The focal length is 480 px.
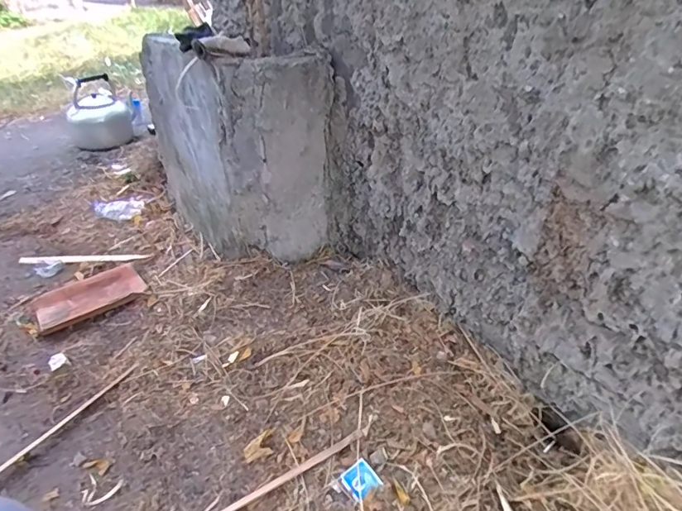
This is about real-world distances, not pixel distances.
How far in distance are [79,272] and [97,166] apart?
68.2cm

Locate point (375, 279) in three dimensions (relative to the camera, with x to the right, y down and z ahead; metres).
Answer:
(0.087, 0.060, 1.246)

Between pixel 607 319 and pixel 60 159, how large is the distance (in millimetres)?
2141

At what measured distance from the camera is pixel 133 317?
1.293 m

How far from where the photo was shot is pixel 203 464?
946 millimetres

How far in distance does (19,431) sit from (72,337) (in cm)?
27.7

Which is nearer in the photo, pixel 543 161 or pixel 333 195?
pixel 543 161

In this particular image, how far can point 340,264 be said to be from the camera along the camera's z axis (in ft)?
4.373

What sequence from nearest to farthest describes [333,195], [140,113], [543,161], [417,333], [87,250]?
[543,161], [417,333], [333,195], [87,250], [140,113]

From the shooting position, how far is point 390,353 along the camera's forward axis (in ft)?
3.658

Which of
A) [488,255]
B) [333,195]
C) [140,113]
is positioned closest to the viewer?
[488,255]

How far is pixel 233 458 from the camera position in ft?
3.119

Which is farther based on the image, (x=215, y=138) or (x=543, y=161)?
(x=215, y=138)

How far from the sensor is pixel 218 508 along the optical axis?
34.55 inches

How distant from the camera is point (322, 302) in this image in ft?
4.044

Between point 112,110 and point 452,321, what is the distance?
1836mm

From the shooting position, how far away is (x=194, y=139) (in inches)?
53.52

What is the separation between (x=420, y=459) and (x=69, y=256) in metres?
1.289

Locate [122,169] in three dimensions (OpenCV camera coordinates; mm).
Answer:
(-900, -357, 1942)

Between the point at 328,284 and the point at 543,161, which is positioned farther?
the point at 328,284

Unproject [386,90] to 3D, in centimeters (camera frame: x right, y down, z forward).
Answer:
(10.1, -37.0, 108.7)

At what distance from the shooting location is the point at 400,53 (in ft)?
3.373

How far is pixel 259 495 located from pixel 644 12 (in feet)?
3.243
